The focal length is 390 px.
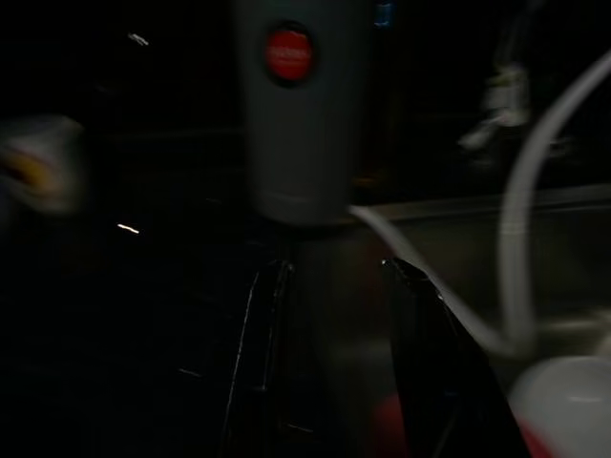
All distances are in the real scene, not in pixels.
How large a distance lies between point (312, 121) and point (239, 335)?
0.918 ft

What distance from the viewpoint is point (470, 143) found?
47.2 centimetres

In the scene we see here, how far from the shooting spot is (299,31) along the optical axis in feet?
0.952

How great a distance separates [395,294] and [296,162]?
268 millimetres

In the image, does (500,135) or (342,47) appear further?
(500,135)

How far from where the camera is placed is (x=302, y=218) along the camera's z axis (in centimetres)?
38.2

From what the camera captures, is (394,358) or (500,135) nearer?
(394,358)

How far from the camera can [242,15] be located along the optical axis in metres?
0.300

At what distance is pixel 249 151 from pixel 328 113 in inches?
3.30

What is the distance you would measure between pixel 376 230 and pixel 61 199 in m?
0.328

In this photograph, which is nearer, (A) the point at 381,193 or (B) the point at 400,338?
(B) the point at 400,338

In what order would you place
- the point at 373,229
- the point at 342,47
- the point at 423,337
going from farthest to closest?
the point at 373,229, the point at 342,47, the point at 423,337

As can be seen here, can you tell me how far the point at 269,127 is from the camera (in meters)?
0.334

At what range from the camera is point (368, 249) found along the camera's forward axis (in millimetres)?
407

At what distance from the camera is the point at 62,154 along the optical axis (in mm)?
383

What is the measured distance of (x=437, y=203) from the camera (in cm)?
45.5

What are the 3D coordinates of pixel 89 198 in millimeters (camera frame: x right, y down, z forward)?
(-239, -31, 420)

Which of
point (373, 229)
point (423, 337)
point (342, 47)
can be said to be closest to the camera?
point (423, 337)

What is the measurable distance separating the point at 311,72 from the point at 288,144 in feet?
0.210

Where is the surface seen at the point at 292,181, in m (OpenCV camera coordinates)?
(-0.016, -0.042, 0.360)

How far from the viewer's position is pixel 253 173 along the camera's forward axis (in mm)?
372

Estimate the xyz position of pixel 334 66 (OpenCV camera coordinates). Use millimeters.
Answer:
(20, -128, 309)

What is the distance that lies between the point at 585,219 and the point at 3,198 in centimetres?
63.3
